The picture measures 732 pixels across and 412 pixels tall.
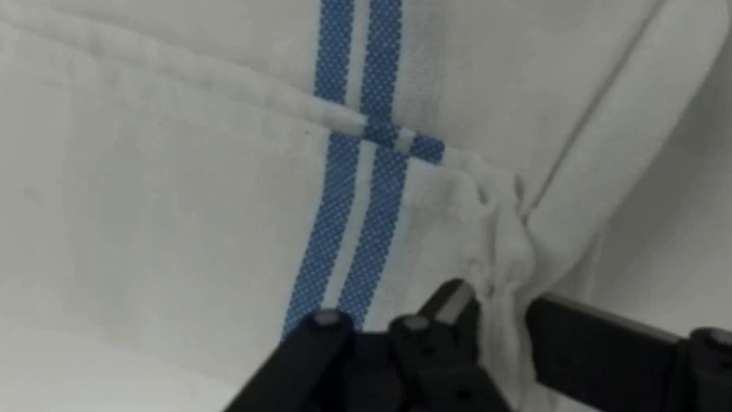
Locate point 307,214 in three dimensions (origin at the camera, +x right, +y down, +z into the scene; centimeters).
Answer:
(-1.8, 0.3, 18.0)

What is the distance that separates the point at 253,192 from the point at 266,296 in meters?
0.04

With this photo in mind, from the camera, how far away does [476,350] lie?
0.12 metres

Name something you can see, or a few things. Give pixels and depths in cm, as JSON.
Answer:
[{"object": "towel", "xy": [174, 183], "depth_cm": 19.0}]

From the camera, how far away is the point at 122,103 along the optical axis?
18.9 centimetres

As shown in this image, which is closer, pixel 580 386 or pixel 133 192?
pixel 580 386

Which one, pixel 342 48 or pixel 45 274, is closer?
pixel 342 48

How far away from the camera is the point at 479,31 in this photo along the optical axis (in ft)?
0.52

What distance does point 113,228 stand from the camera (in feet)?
0.66

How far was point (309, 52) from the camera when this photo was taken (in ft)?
0.56

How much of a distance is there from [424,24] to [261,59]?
5.0 centimetres

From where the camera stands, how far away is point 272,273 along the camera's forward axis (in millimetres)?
188

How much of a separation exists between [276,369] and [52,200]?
0.14 meters

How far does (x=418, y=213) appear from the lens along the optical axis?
0.556ft

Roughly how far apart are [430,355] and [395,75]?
0.08m

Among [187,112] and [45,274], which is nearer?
[187,112]

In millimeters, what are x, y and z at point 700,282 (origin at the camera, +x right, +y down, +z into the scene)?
(96, 22, 164)

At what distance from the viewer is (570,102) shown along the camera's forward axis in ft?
0.50
